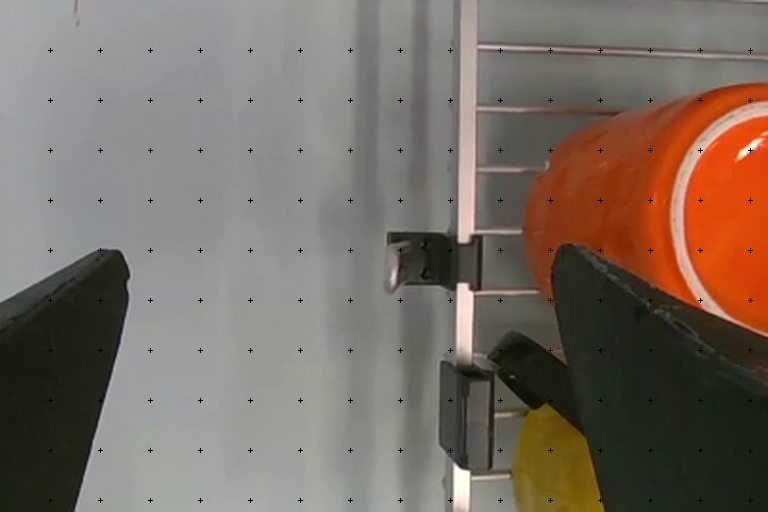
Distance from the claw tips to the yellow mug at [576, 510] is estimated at 140 millimeters.
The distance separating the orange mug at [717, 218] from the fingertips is 120 millimeters.
